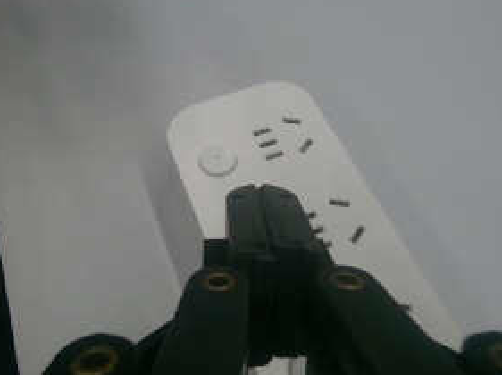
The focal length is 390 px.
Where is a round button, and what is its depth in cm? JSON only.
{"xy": [218, 158], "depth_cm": 15.8}
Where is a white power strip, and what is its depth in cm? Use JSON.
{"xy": [258, 134], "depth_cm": 16.5}
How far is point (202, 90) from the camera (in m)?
0.218
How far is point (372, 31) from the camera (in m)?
0.238
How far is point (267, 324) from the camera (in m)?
0.072
